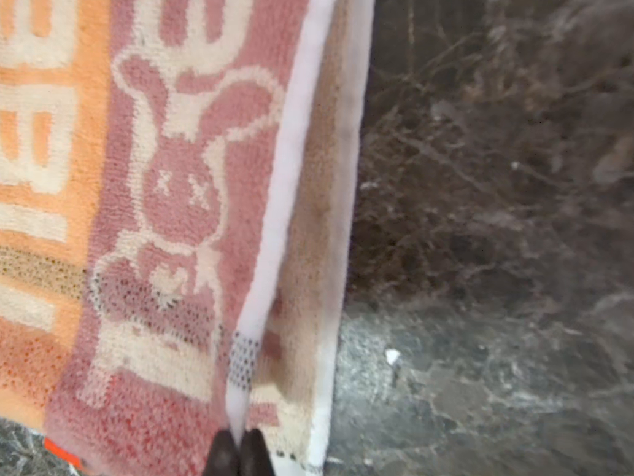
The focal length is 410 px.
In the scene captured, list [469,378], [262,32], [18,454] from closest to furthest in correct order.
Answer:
[262,32], [469,378], [18,454]

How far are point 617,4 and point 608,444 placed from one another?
109mm

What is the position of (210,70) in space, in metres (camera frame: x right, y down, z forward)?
(-0.030, -0.044, 0.110)

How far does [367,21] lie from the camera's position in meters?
0.114

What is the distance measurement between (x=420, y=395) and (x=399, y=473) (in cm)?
2.8

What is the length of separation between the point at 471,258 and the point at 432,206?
1.7cm

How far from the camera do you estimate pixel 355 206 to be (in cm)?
12.7

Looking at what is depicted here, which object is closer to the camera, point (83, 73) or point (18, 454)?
point (83, 73)

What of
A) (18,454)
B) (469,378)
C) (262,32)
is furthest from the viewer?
(18,454)

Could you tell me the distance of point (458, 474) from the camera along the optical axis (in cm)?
14.5

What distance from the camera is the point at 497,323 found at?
0.431 ft

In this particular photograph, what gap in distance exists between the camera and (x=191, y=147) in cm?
11.5

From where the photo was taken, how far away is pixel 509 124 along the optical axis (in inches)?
4.65

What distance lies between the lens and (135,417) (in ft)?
0.399

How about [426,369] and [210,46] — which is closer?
[210,46]

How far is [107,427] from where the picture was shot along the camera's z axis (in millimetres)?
122

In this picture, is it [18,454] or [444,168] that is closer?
[444,168]

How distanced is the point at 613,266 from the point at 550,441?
0.168 feet

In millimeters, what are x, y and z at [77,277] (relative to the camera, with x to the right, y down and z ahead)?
(-80, 12, 126)

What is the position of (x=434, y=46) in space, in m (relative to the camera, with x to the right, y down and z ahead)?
(0.029, -0.047, 0.115)

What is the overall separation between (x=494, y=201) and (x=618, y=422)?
6.7 centimetres

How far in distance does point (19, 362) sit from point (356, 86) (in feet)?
0.453

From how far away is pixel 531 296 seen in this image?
0.422ft
